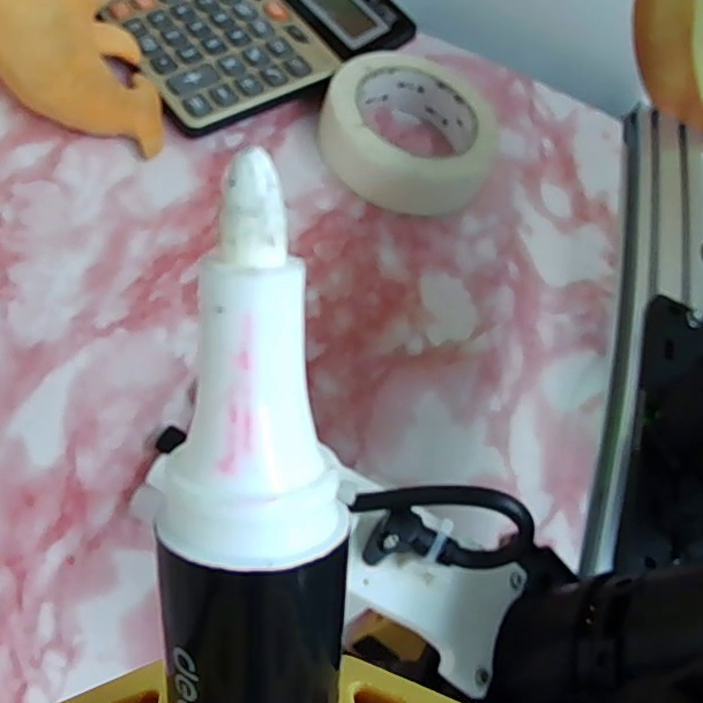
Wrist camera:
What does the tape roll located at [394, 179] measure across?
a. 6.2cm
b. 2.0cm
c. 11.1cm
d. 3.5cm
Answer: c. 11.1cm
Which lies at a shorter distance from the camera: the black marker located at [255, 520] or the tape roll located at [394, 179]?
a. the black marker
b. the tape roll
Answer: a. the black marker
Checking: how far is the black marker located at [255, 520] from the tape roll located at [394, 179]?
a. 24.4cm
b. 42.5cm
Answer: b. 42.5cm
